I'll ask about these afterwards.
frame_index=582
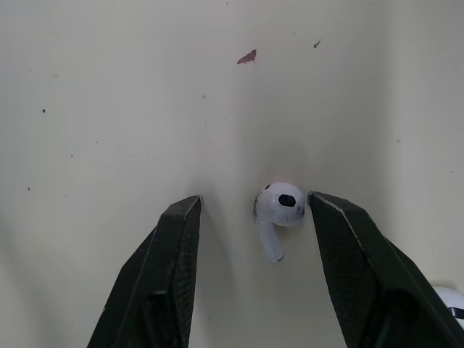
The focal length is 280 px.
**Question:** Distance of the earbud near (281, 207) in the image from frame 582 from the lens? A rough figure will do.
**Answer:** 10 centimeters from the camera.

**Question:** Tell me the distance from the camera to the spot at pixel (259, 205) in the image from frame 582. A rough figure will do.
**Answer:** I'd say 10 centimeters.

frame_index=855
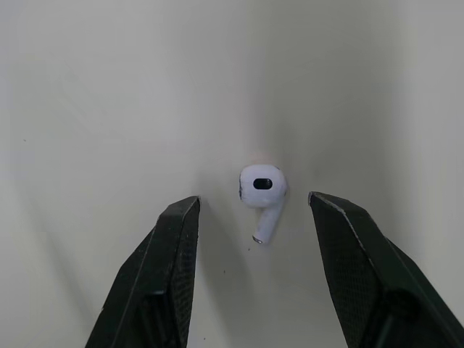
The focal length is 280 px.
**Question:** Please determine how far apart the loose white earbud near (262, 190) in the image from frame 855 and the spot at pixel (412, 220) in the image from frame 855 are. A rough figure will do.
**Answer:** Looks like 6 centimeters.

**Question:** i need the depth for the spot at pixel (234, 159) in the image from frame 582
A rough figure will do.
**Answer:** Somewhere near 10 centimeters.

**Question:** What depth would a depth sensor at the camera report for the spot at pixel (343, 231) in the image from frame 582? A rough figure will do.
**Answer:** The depth is 7 centimeters.

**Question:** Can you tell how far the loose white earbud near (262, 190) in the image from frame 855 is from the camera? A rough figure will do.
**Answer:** That's 10 centimeters.

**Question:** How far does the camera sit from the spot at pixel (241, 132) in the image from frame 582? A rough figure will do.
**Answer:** Estimated at 10 centimeters.

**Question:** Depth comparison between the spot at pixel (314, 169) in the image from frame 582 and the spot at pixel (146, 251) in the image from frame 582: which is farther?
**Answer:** The spot at pixel (314, 169) in the image from frame 582 is more distant.

